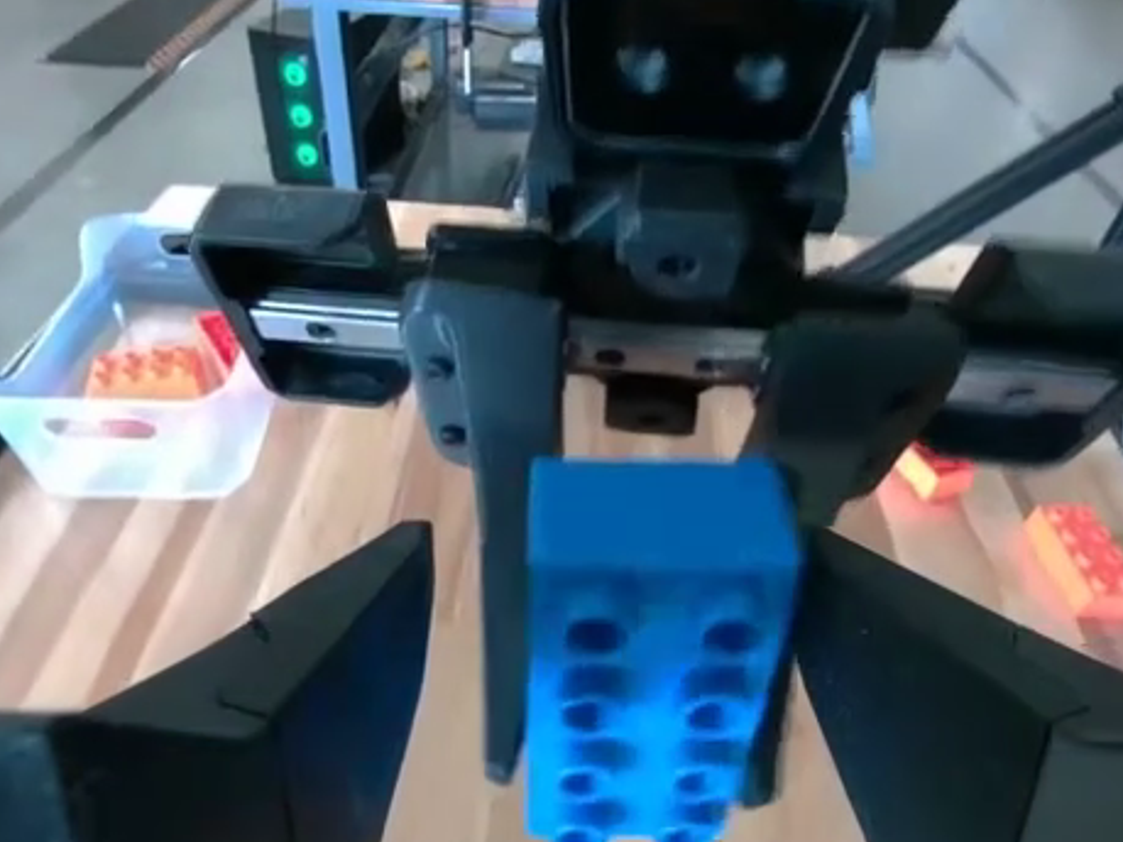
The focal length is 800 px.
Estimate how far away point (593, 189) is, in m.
0.149
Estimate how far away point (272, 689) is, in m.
0.063
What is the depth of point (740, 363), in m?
0.155
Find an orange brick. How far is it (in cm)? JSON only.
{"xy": [1077, 554], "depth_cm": 44.0}
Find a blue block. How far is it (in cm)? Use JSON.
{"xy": [666, 561], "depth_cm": 8.9}
